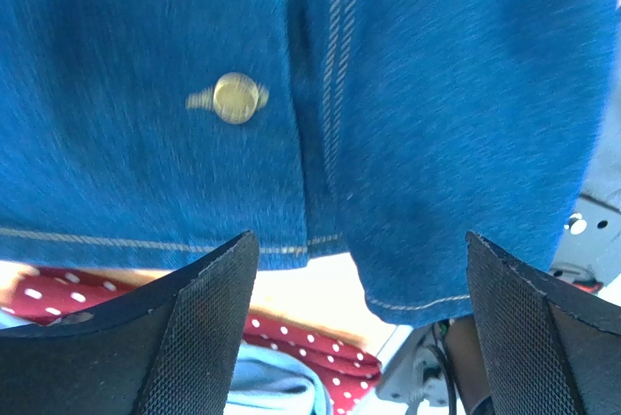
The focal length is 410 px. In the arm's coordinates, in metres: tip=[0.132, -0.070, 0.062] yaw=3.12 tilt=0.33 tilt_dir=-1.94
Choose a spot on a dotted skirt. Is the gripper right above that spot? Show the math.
Dotted skirt: pixel (58, 292)
Spot straight below the gripper: (355, 200)
Error right in the picture ≈ -0.143 m
Error up in the picture ≈ -0.052 m
Picture right, in the arm's axes = (cos(yaw), sin(yaw)) = (cos(3.12), sin(3.12)) = (-1.000, 0.022)
Picture up, in the arm's axes = (-sin(yaw), cos(yaw)) = (-0.022, -1.000)
Move = error right × picture right + error up × picture up = -0.143 × (-1.000, 0.022) + (-0.052) × (-0.022, -1.000) = (0.144, 0.049) m
Target = tip + move = (0.132, -0.070) + (0.144, 0.049) = (0.276, -0.021) m
Length of the move = √(0.144² + 0.049²) = 0.152 m
Lined up (within 0.02 m)? 0.152 ≥ 0.02, so no
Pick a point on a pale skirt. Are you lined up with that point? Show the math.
Pale skirt: pixel (267, 387)
Spot straight below the gripper: (355, 200)
Error right in the picture ≈ -0.050 m
Error up in the picture ≈ -0.115 m
Picture right, in the arm's axes = (cos(yaw), sin(yaw)) = (cos(3.12), sin(3.12)) = (-1.000, 0.022)
Picture up, in the arm's axes = (-sin(yaw), cos(yaw)) = (-0.022, -1.000)
Move = error right × picture right + error up × picture up = -0.050 × (-1.000, 0.022) + (-0.115) × (-0.022, -1.000) = (0.053, 0.114) m
Target = tip + move = (0.132, -0.070) + (0.053, 0.114) = (0.185, 0.044) m
Length of the move = √(0.053² + 0.114²) = 0.126 m
Lined up (within 0.02 m)? 0.126 ≥ 0.02, so no
